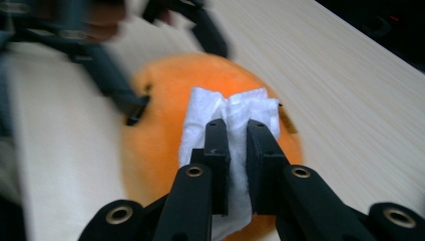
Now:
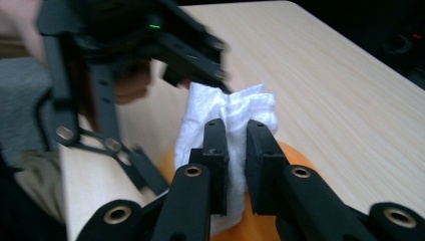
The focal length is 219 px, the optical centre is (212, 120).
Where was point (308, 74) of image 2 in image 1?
[294, 46]
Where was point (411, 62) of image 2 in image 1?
[388, 44]
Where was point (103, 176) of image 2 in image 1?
[71, 152]
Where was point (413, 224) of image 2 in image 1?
on the gripper
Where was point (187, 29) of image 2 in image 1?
moved
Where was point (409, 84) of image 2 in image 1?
[393, 57]
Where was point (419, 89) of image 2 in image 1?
[402, 62]
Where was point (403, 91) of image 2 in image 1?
[387, 63]
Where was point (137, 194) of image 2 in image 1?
[112, 171]
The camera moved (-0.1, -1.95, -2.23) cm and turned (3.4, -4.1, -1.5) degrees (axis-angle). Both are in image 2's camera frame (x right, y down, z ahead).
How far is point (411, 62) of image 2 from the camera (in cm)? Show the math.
Match in image 1: (388, 44)
Lens distortion: small
Corrected for the turn = (388, 44) rotated by (-3.4, 4.1, 1.5) degrees = (414, 59)
Disparity in x = 414 - 411 = 3 px, too small to triangulate
Depth by eye: about 134.7 cm
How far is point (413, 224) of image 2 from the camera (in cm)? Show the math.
Match in image 1: it moves with the camera, so can't triangulate
Depth by eye: about 5.1 cm
